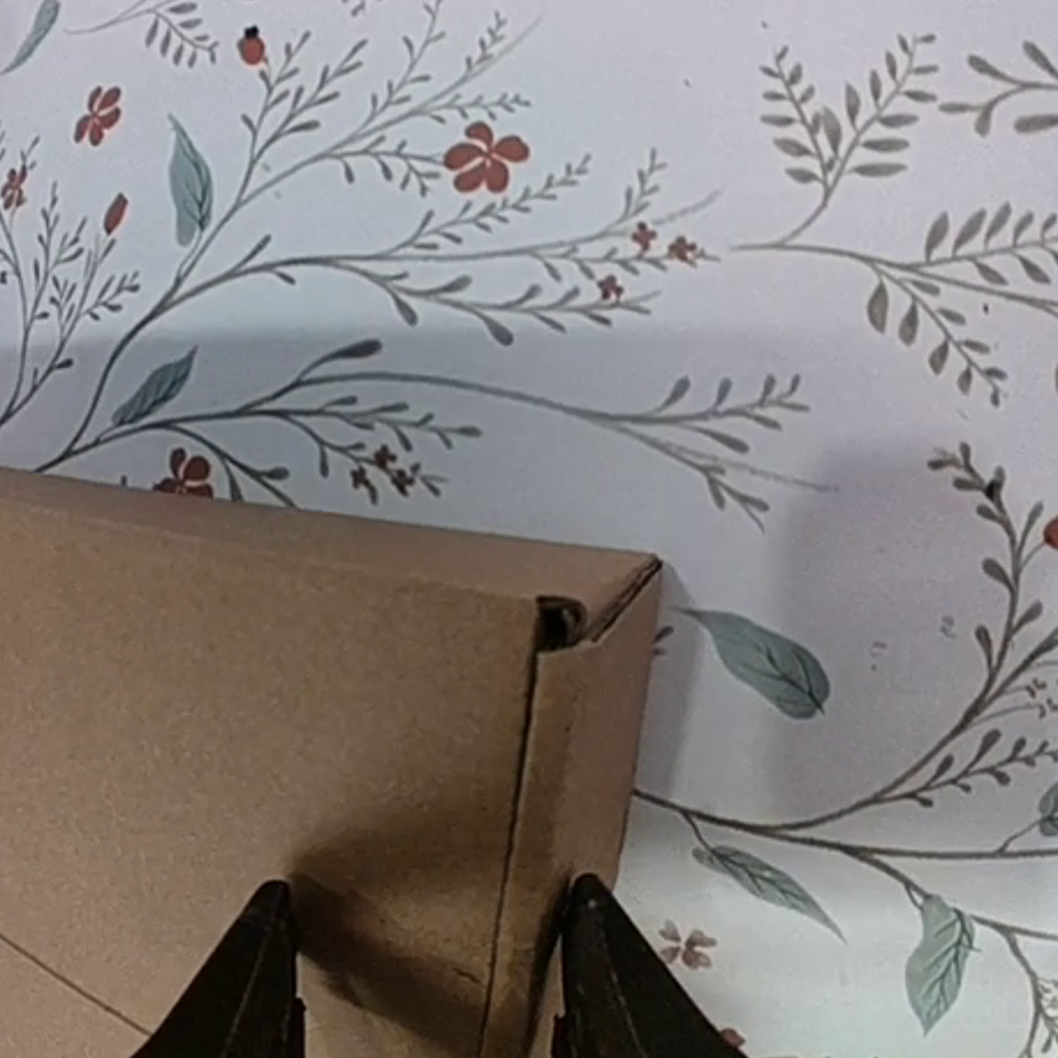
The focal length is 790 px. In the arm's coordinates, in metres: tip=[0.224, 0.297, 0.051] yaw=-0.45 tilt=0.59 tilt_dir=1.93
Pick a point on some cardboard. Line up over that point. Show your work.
Cardboard: at (133, 707)
Where the gripper would land: (427, 913)
Offset right in the picture ≈ -0.042 m
Offset up in the picture ≈ 0.024 m
Picture right, in the arm's axes = (cos(yaw), sin(yaw)) = (cos(-0.45), sin(-0.45)) = (0.900, -0.435)
Picture up, in the arm's axes = (-sin(yaw), cos(yaw)) = (0.435, 0.900)
Move = offset right * picture right + offset up * picture up = -0.042 * (0.900, -0.435) + 0.024 * (0.435, 0.900) = (-0.027, 0.040) m
New position = tip + move = (0.224, 0.297) + (-0.027, 0.040) = (0.197, 0.337) m
Length of the move = sqrt((-0.027)^2 + 0.040^2) = 0.048 m
Lined up before the move (within 0.02 m)? 0.048 >= 0.02, so no
